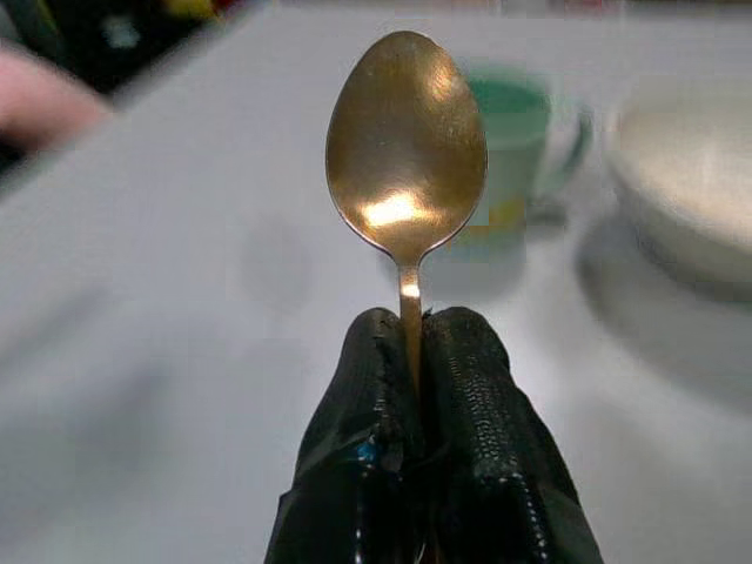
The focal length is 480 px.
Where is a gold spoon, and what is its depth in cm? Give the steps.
Location: (405, 141)
Edges: (328, 184), (463, 227)
Size in pixels = sqrt((463 - 328)^2 + (227 - 184)^2) = 142 px
Actual size: about 3.6 cm
Depth = focal length * actual size / size in pixels = 480 * 3.6 / 142 = 12.2 cm
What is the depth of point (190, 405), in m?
0.213
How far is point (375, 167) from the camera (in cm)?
12.1
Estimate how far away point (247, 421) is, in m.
0.208
